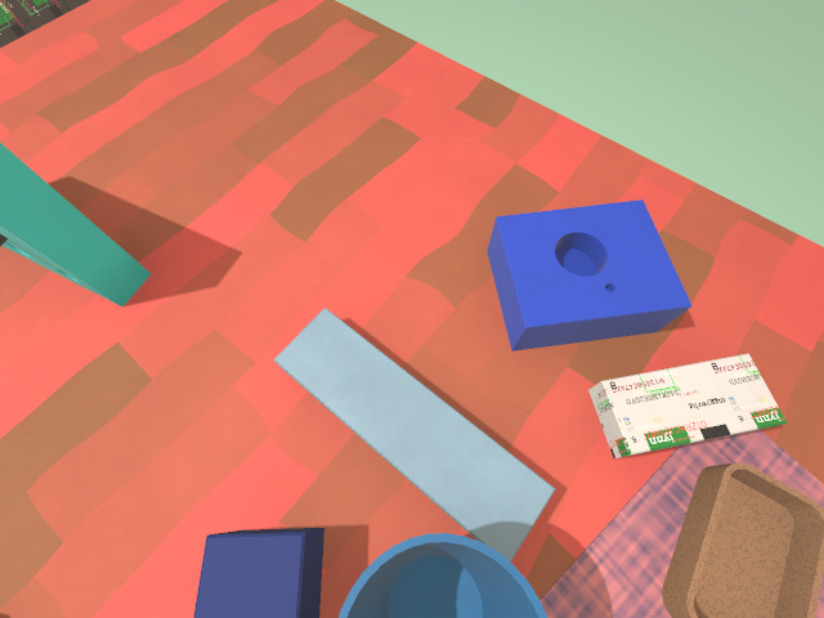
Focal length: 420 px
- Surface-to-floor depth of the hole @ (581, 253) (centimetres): 2
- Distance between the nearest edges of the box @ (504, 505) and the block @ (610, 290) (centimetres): 6
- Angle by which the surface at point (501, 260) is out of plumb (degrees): 1
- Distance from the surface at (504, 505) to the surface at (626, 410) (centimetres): 9
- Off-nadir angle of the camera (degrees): 25
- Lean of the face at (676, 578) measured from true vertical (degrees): 0
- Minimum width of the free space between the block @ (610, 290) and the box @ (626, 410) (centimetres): 3
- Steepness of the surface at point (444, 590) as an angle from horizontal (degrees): 0
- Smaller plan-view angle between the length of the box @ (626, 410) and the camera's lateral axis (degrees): 10
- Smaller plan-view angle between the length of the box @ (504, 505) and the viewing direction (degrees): 49
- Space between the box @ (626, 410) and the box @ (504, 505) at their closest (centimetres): 5
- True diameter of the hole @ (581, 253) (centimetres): 3
